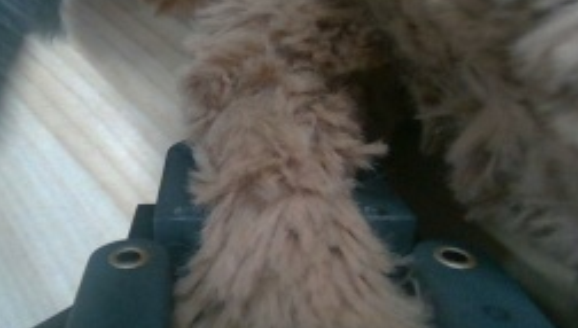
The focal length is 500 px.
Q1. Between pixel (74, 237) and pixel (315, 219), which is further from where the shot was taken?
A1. pixel (74, 237)

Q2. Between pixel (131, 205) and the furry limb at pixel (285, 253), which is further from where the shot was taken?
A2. pixel (131, 205)

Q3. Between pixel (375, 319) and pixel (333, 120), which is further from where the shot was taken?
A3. pixel (333, 120)

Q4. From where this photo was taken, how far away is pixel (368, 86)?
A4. 0.097 meters

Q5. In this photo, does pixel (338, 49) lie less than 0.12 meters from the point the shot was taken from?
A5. yep

